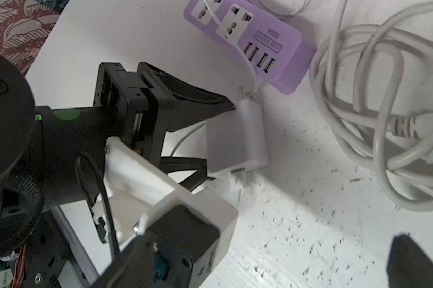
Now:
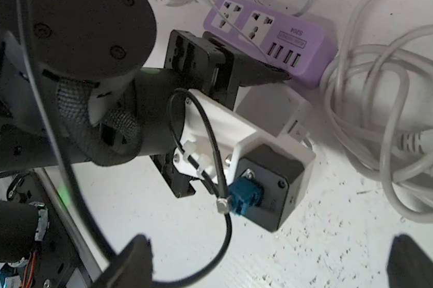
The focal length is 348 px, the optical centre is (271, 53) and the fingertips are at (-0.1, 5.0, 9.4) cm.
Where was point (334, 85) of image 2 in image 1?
[325, 69]
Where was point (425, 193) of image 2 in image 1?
[420, 180]
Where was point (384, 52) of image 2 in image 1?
[378, 32]
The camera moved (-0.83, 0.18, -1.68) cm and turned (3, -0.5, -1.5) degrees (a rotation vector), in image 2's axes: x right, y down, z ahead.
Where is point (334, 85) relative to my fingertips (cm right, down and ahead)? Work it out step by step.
In image 1: (325, 69)
Lens distortion: small
Without the rotation = (325, 69) rotated by (-3, 0.5, 1.5) degrees = (328, 89)
Parallax in x = 328 − 334 = -6 px, too small to triangulate
Depth by eye ≈ 30.7 cm
Right of the camera = (x − centre x) × depth / focal length = (334 − 271) × 30.7 / 348 = 5.6 cm
Down from the camera = (y − centre y) × depth / focal length = (85 − 53) × 30.7 / 348 = 2.8 cm
From the fingertips = (right, down, depth) − fingertips = (5.6, 2.8, 30.7) − (-0.1, 5.0, 9.4) = (5.7, -2.2, 21.3) cm
Between the fingers? no
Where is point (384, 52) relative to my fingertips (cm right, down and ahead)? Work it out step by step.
In image 1: (378, 32)
Lens distortion: small
Without the rotation = (378, 32) rotated by (-3, 0.5, 1.5) degrees = (381, 53)
Parallax in x = 381 − 384 = -3 px, too small to triangulate
Depth by eye ≈ 29.1 cm
Right of the camera = (x − centre x) × depth / focal length = (384 − 271) × 29.1 / 348 = 9.4 cm
Down from the camera = (y − centre y) × depth / focal length = (52 − 53) × 29.1 / 348 = -0.1 cm
From the fingertips = (right, down, depth) − fingertips = (9.4, -0.1, 29.1) − (-0.1, 5.0, 9.4) = (9.5, -5.1, 19.7) cm
Between the fingers? no
